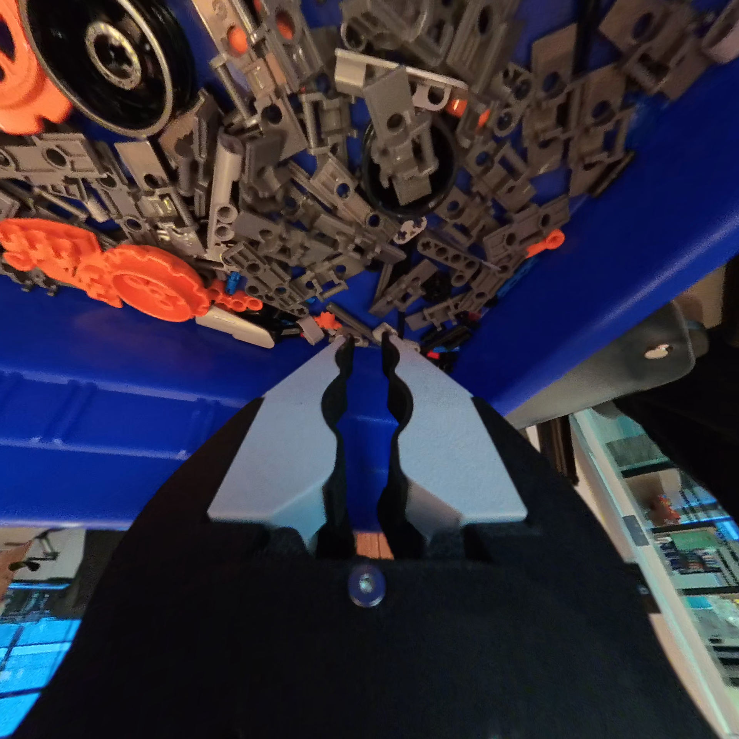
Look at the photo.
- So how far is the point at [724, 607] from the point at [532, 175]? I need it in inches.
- Approximately 184.5 inches.
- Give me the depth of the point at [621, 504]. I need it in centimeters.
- I'd estimate 185.0 centimeters.
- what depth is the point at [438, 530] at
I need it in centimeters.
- The depth is 6.7 centimeters.
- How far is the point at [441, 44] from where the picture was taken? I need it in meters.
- Around 0.078 meters.
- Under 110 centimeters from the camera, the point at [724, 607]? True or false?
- false
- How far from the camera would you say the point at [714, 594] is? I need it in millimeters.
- About 2790 millimeters.
